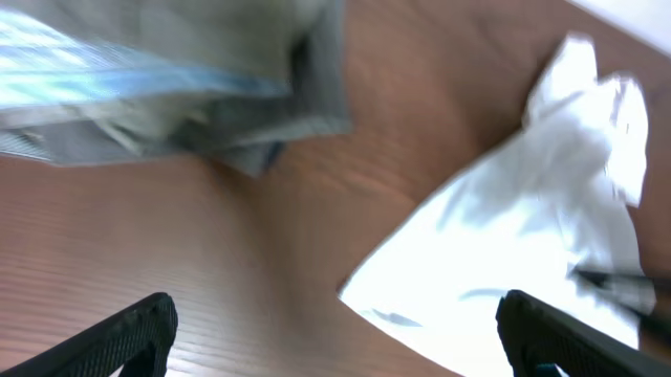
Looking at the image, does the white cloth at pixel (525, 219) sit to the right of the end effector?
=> Yep
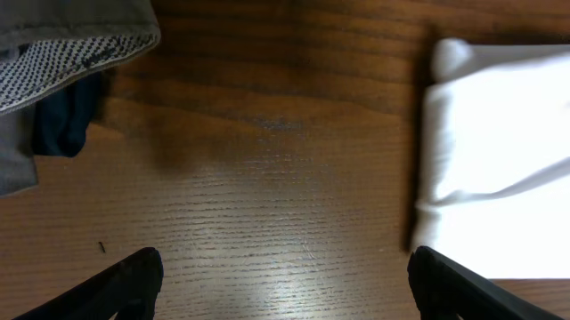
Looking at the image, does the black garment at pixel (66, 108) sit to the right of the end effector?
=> Nope
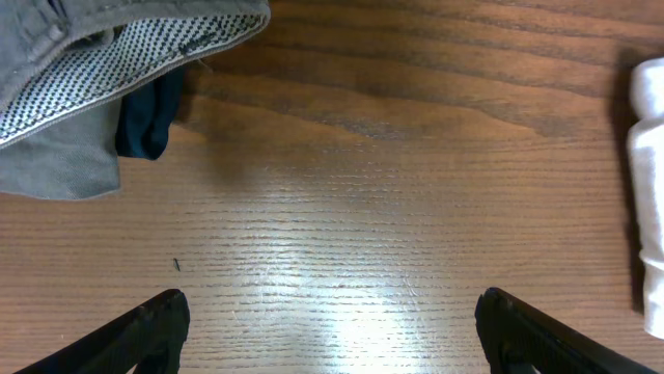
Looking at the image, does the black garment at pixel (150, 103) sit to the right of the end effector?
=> Nope
